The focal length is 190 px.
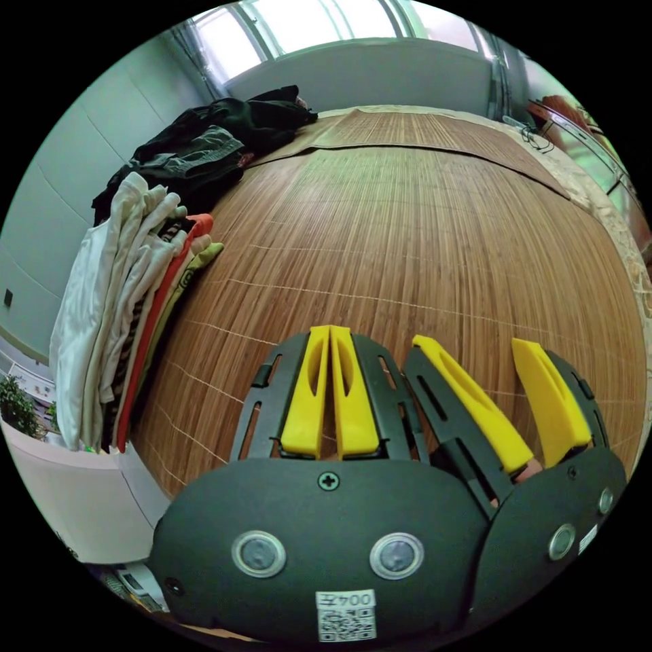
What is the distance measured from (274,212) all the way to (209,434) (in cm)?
45.8

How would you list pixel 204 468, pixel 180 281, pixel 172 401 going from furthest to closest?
pixel 180 281, pixel 172 401, pixel 204 468

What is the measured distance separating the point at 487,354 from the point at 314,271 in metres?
0.269

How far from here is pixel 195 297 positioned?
13.78 inches

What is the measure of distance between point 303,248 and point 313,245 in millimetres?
18

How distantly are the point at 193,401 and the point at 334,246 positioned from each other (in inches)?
13.64

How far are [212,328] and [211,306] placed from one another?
0.051 metres

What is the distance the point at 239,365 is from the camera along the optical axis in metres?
0.260

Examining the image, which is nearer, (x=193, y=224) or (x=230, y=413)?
(x=230, y=413)

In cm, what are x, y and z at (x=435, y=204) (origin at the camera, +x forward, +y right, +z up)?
(28.8, 20.7, 24.6)

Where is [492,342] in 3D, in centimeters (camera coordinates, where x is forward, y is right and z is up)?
(18.5, 20.2, -1.4)

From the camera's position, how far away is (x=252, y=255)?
0.343 metres

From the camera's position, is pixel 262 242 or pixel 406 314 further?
pixel 262 242

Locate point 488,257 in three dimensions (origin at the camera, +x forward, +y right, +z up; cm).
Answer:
(22.4, 25.0, 11.5)

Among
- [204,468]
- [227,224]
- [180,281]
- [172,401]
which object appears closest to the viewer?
[204,468]

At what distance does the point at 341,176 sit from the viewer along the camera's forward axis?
39.2cm

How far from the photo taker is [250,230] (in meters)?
0.384

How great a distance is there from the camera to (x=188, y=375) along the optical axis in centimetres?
27.7

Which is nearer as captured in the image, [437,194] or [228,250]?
[437,194]

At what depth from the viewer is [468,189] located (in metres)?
0.286

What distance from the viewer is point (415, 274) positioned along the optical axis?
247mm

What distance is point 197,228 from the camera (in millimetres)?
328

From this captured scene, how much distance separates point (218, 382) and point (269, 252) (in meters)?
0.246
